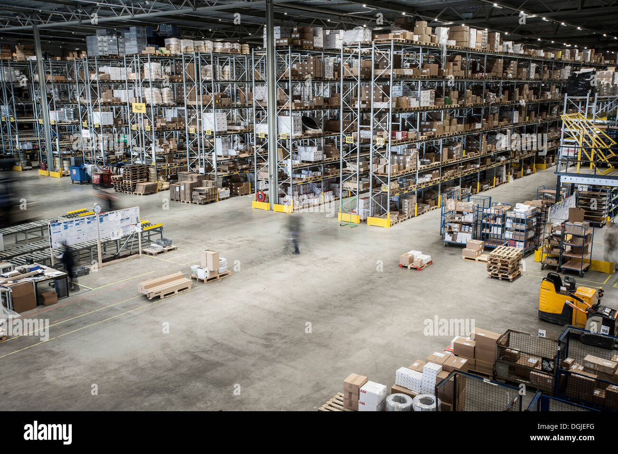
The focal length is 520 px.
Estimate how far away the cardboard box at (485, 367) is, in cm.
811.7
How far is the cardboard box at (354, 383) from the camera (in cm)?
689.5
